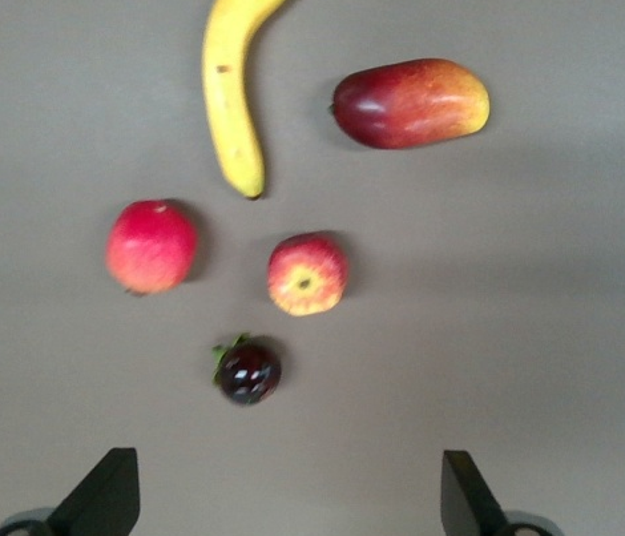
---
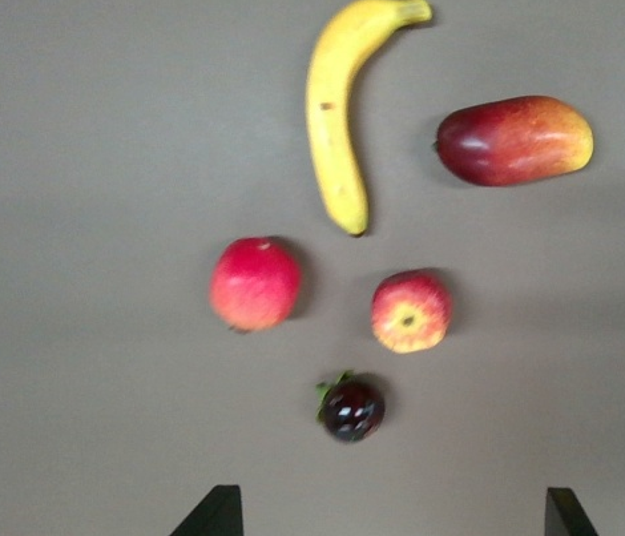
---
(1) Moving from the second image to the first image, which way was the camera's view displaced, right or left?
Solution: right
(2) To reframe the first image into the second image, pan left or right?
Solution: left
